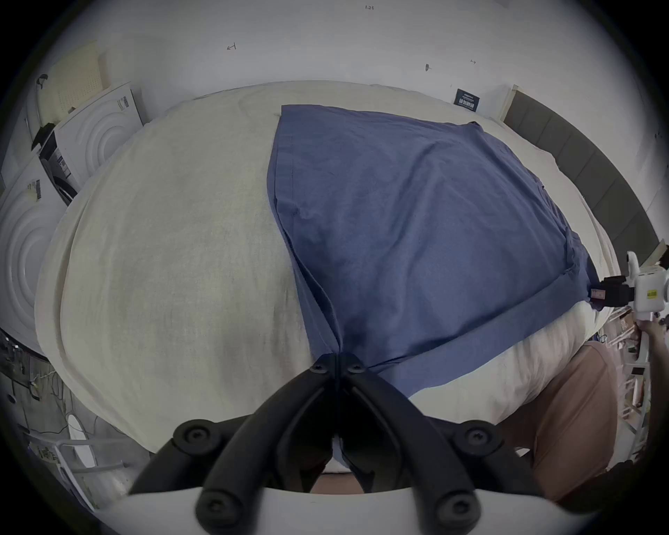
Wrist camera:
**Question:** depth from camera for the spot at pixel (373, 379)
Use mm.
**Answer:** 74 millimeters.

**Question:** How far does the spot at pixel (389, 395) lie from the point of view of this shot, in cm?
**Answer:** 6.3 centimeters.

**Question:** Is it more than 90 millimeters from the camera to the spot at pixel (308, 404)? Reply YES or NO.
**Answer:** NO.

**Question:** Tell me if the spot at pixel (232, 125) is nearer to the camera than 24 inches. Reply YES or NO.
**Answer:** YES.

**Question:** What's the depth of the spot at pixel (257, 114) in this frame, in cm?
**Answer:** 33.0 centimeters.

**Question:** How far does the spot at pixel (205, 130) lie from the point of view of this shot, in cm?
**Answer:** 29.7 centimeters.

